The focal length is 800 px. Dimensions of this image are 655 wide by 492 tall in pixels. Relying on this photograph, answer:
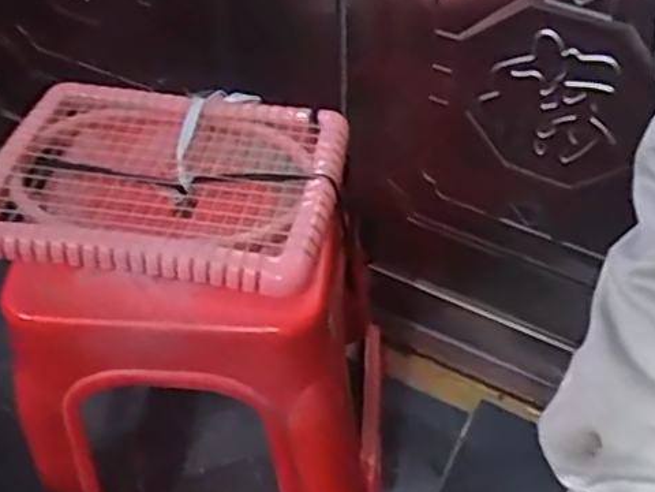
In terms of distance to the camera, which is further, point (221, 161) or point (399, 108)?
point (399, 108)

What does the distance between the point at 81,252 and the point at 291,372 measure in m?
0.209

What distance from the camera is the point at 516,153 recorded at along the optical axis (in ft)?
2.832

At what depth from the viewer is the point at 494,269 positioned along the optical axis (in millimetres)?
1161

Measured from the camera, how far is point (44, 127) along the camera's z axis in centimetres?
77.7

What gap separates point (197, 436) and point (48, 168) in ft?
1.489

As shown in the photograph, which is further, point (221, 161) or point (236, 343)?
point (221, 161)

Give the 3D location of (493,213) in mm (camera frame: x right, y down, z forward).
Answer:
(208, -40, 991)

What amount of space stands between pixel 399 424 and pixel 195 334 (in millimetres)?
495

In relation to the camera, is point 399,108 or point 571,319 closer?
point 399,108

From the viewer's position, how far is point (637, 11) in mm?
726

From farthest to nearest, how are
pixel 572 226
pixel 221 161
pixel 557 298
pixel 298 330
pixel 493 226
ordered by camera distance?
pixel 557 298
pixel 493 226
pixel 572 226
pixel 221 161
pixel 298 330

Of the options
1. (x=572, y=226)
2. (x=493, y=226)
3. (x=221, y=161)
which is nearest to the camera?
(x=221, y=161)

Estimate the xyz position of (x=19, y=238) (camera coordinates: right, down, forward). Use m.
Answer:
(-0.265, -0.006, 0.695)

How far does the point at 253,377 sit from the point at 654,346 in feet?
1.528

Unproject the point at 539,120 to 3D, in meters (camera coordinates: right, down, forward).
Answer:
(0.226, -0.133, 0.840)

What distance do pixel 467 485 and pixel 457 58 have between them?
0.551 metres

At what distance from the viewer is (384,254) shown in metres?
1.074

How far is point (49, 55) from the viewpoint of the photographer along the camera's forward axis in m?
1.197

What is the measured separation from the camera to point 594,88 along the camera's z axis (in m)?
0.784

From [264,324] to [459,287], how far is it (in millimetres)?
546

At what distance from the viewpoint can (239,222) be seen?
706 millimetres

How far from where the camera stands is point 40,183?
0.733 metres
